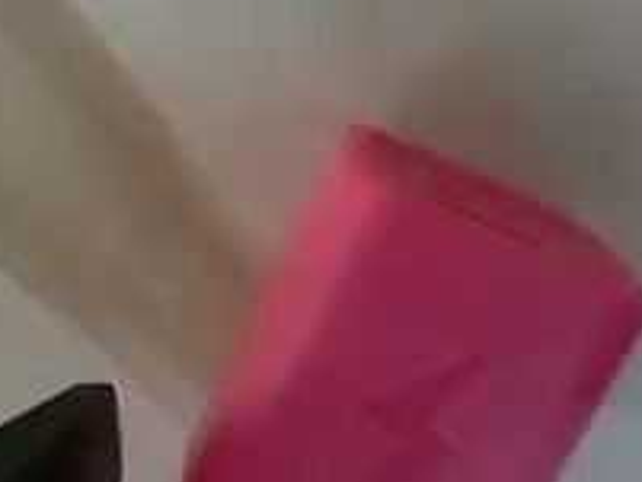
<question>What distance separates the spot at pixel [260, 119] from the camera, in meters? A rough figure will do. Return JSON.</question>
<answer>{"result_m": 0.12}</answer>
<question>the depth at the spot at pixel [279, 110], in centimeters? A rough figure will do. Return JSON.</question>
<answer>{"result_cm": 12}</answer>
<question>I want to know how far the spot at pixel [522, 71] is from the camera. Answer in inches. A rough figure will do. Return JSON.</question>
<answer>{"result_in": 5}</answer>
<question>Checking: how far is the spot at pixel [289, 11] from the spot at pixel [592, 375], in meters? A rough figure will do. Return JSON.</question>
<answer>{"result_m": 0.05}</answer>
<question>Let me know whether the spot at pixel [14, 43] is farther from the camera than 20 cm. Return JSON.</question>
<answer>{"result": false}</answer>
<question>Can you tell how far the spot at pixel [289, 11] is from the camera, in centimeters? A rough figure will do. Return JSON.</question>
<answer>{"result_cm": 12}</answer>
